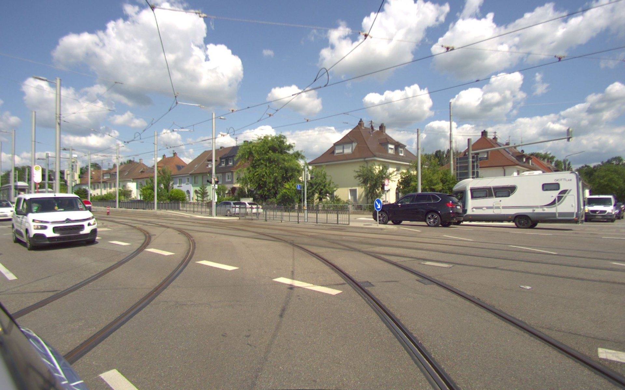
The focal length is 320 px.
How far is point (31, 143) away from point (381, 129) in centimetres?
3888

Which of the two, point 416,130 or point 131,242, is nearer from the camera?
point 131,242

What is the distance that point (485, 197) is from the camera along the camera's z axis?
18230 mm

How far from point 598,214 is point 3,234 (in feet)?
89.7

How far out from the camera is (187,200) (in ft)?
203

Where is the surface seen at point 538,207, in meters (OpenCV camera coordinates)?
(11.76, 0.68, 16.56)

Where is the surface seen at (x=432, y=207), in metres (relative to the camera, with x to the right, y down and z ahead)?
(6.33, 0.65, 16.48)

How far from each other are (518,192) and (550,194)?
139cm

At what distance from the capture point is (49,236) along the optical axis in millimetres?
10619

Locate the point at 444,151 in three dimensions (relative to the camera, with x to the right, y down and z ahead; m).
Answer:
(16.83, -5.02, 39.90)

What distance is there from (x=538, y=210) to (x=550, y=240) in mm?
6775

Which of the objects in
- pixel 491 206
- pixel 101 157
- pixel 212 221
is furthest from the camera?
pixel 101 157

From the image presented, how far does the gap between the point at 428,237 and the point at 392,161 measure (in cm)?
2717

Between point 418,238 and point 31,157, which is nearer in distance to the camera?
point 418,238

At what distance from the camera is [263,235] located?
42.8 feet

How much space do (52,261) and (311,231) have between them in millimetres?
9533

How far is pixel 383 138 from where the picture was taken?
145 ft

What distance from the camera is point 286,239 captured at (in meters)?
11.7

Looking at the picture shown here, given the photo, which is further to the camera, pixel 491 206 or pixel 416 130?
pixel 416 130

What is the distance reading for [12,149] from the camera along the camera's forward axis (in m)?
35.8

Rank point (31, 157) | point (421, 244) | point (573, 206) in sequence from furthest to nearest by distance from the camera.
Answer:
point (31, 157)
point (573, 206)
point (421, 244)

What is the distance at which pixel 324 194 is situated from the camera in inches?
1422

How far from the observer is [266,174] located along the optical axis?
1579 inches
